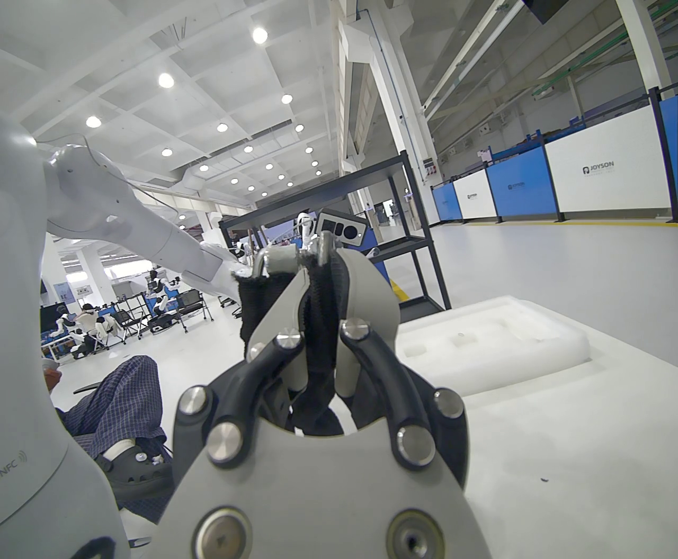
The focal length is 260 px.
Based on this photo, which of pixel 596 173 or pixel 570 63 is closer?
pixel 596 173

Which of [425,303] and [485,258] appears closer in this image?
[425,303]

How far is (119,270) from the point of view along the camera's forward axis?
18.550ft

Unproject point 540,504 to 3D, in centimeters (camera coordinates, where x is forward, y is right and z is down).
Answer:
(21.1, 20.0, 21.9)

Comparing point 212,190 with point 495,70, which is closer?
point 495,70

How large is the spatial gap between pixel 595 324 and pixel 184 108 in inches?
223.30

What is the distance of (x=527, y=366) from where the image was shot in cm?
35.7

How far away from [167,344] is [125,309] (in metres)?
1.996

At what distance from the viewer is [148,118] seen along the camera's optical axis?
4.007m

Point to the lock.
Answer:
(282, 260)

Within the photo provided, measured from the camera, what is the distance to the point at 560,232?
2.988m

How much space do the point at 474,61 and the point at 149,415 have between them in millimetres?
6211

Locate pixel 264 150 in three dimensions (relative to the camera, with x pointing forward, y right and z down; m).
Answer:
(6.133, -1.569, -2.952)

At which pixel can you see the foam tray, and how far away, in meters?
(492, 340), 0.429 meters

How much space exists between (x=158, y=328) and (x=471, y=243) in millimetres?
5823

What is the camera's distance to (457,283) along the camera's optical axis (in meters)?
2.534

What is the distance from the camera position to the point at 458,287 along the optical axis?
2.428 metres

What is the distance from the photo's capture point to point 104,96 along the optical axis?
3221mm

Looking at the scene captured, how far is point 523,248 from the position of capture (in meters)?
2.914
